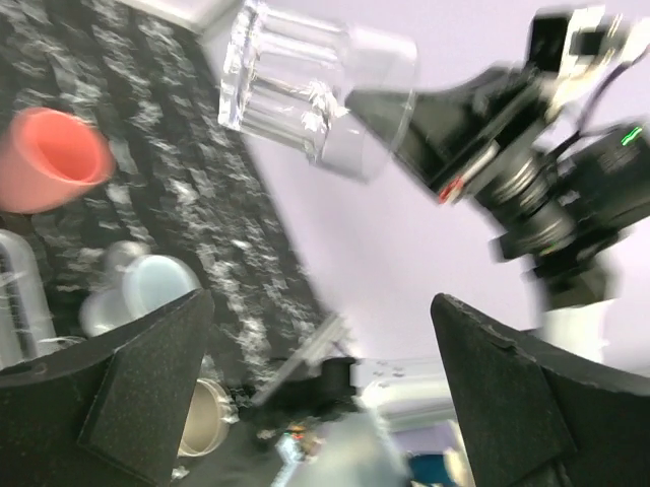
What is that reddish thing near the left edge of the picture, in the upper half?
It is a red cup.

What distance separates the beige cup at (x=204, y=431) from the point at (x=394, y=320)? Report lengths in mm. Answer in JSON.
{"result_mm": 553}

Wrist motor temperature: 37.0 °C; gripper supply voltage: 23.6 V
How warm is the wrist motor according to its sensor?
The wrist motor reads 37.0 °C.

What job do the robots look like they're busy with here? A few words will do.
Handling cups at a counter

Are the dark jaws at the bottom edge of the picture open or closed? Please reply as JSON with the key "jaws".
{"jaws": "open"}

